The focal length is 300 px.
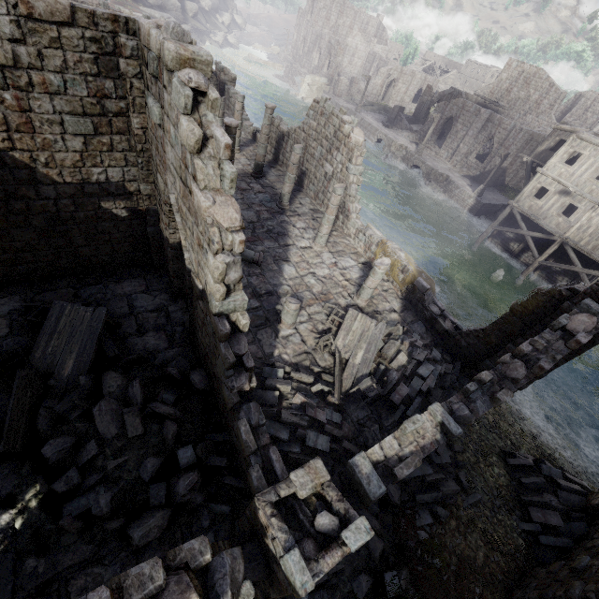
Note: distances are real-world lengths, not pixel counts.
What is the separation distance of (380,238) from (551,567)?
487 inches

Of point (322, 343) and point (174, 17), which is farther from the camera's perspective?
point (174, 17)

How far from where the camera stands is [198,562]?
10.7 ft

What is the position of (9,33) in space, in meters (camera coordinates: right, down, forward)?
(-5.60, -5.14, 5.79)

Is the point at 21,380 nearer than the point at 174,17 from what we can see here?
Yes

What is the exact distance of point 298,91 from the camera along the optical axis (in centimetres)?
5634

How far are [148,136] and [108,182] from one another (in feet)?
5.99

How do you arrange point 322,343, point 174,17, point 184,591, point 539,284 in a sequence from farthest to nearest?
point 174,17
point 539,284
point 322,343
point 184,591

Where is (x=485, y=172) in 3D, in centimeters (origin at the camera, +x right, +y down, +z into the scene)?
(2256, -1540, 3638)

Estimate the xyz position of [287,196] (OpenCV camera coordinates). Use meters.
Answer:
(-0.62, -5.53, 16.00)

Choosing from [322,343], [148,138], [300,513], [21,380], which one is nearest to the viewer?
[300,513]

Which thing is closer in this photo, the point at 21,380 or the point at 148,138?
the point at 21,380

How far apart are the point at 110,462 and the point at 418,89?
73.1 m

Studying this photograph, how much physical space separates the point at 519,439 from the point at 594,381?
10.9 metres

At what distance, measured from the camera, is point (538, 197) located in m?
26.5

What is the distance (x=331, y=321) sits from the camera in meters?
11.7

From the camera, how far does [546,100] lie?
4631 centimetres

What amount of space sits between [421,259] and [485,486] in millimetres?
17278

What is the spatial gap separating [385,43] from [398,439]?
9104 cm

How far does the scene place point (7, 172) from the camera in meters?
7.22

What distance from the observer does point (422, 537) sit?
25.4 ft

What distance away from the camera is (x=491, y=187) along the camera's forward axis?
37.4 m

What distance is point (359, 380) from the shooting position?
386 inches
